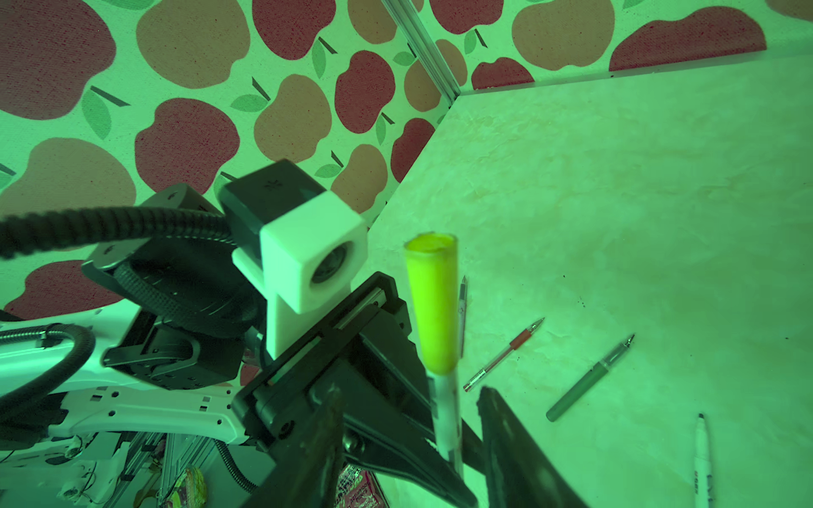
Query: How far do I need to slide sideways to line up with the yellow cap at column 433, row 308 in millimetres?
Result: Right: 6 millimeters
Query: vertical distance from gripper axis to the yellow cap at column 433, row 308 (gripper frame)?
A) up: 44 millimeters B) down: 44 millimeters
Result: A)
